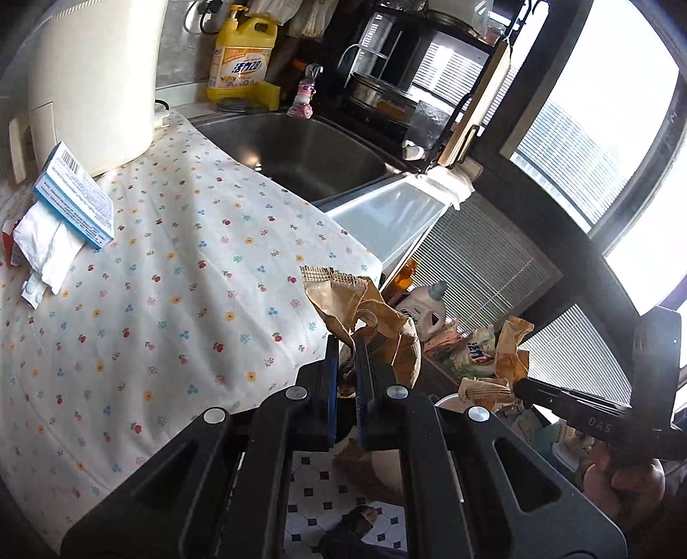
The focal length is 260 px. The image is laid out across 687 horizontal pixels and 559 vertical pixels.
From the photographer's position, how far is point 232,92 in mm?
457

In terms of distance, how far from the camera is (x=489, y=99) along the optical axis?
40.5 centimetres

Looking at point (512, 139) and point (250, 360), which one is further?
point (512, 139)

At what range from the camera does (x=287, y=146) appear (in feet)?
1.856

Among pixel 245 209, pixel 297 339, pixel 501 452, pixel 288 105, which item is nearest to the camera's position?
pixel 501 452

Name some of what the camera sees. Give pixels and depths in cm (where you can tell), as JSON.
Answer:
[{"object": "soft flower-print tablecloth", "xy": [163, 275], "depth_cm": 18.9}, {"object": "white tissue pack", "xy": [47, 249]}, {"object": "steel sink", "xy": [309, 150], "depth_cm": 56.7}]

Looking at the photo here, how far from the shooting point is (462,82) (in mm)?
541

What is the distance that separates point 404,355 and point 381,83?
627mm

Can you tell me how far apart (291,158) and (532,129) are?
63.3 cm

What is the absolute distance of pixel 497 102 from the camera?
18.69 inches

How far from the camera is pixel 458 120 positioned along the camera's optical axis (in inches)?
15.77

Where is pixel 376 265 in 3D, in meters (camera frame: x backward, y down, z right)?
(-0.284, -0.011, 0.036)

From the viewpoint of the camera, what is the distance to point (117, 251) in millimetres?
182

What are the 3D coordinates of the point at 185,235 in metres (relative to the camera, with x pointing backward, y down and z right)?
(-0.213, -0.037, -0.146)

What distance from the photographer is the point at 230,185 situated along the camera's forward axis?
0.881ft

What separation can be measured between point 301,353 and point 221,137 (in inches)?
18.54

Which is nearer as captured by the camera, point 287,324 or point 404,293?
point 287,324

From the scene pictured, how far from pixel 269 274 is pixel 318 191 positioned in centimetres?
41.5
